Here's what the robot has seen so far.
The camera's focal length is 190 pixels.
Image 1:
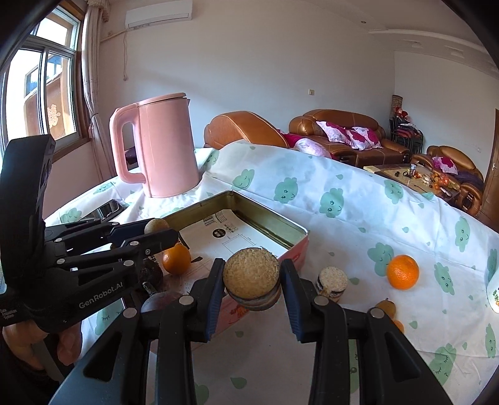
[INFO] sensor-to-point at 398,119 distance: 258.9 cm
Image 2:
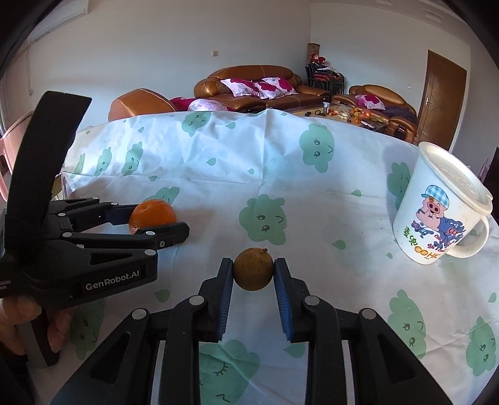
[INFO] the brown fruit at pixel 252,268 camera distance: 10.8 cm
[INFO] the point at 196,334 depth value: 6.0 cm
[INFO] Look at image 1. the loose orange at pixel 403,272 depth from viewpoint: 16.4 cm
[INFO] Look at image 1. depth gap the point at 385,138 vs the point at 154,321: 266.5 cm
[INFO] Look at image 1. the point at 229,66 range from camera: 178.1 cm
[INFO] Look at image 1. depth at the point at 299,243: 18.9 cm
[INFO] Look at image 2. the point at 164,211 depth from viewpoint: 15.1 cm
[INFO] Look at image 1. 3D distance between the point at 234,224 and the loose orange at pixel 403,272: 24.4 cm
